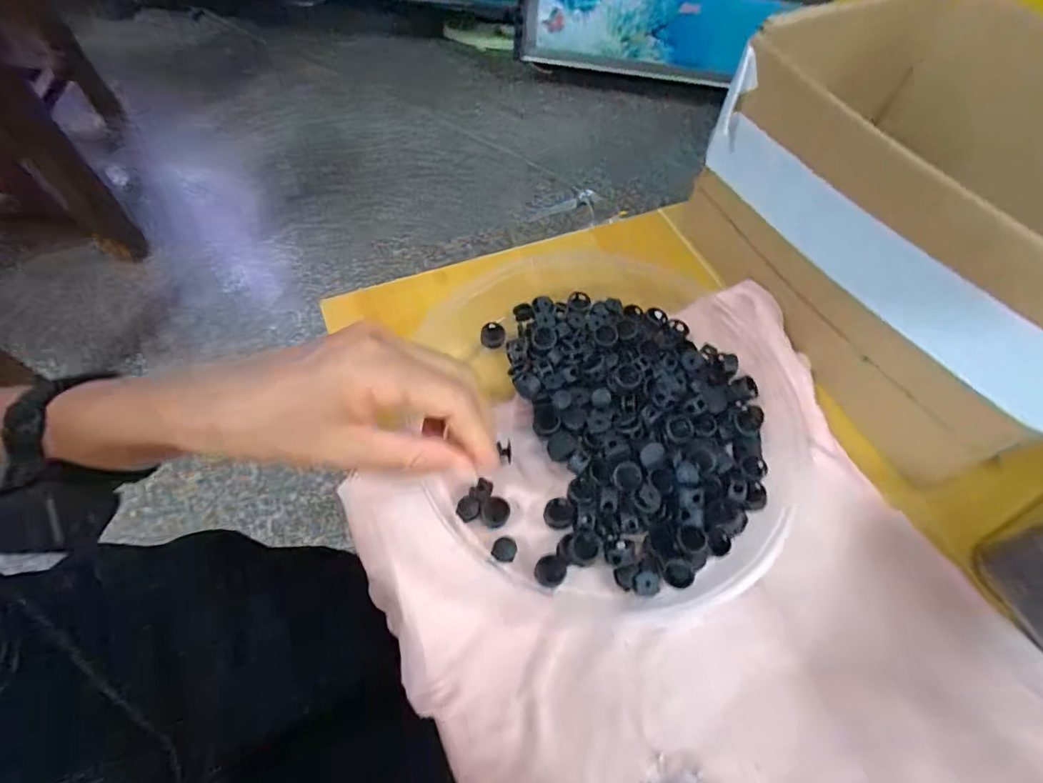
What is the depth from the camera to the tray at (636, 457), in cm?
31.7
